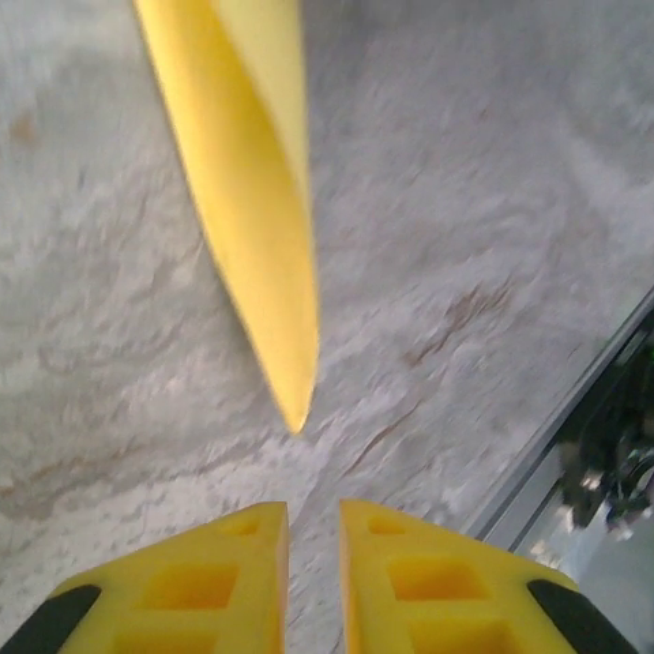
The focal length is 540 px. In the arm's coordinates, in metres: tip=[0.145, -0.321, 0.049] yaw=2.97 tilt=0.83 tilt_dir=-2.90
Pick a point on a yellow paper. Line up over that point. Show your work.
Yellow paper: pixel (228, 60)
Spot straight below the gripper: (192, 468)
Offset right in the picture ~ 0.008 m
Offset up in the picture ~ 0.086 m
Picture right, in the arm's axes = (cos(yaw), sin(yaw)) = (cos(2.97), sin(2.97)) = (-0.985, 0.171)
Picture up, in the arm's axes = (-sin(yaw), cos(yaw)) = (-0.171, -0.985)
Move = offset right * picture right + offset up * picture up = 0.008 * (-0.985, 0.171) + 0.086 * (-0.171, -0.985) = (-0.023, -0.083) m
New position = tip + move = (0.145, -0.321) + (-0.023, -0.083) = (0.122, -0.404) m
Distance to move = sqrt((-0.023)**2 + (-0.083)**2) = 0.086 m
Lined up already (within 0.02 m)? 0.086 >= 0.02, so no
